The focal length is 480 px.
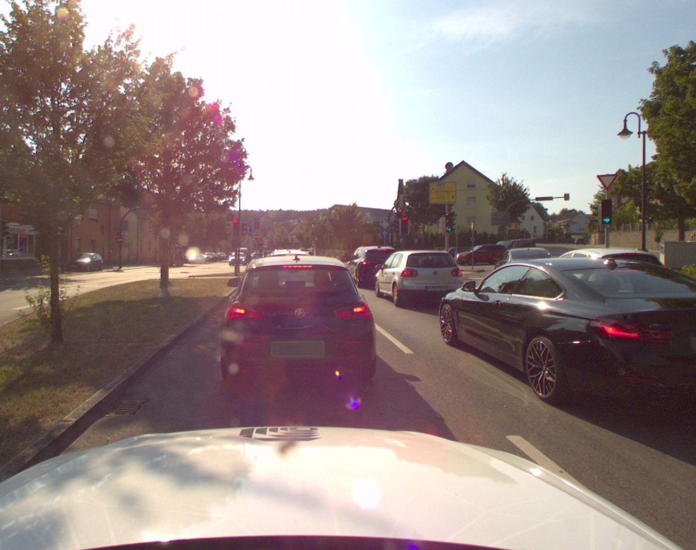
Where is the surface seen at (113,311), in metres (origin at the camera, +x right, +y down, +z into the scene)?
(-5.68, 0.86, 10.76)

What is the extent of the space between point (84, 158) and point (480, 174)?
6941 centimetres

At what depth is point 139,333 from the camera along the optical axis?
24.9 ft

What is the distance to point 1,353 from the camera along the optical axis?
597cm

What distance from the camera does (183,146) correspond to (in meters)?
17.3

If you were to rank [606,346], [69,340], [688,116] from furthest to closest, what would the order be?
[688,116]
[69,340]
[606,346]

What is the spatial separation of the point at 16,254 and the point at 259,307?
36.2 m

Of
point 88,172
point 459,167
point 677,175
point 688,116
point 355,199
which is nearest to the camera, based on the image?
point 88,172

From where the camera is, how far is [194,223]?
7347cm

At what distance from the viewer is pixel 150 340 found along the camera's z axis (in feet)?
23.5

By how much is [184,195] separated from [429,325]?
9395mm

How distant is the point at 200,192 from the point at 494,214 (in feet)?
154

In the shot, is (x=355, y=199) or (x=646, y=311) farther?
(x=355, y=199)

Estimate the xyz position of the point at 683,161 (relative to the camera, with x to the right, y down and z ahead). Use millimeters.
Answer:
(9069, -3186, 14836)

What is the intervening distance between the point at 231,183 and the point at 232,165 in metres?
1.00

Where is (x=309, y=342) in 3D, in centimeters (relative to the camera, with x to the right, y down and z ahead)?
(-46, 70, 508)

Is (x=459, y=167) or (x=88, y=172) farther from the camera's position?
(x=459, y=167)

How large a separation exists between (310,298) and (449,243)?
5384 cm

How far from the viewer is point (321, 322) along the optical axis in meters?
5.01

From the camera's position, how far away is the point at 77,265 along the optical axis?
33.5m

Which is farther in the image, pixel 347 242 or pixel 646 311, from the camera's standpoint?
pixel 347 242

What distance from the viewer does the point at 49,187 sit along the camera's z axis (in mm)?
5811

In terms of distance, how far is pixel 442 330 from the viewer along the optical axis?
325 inches
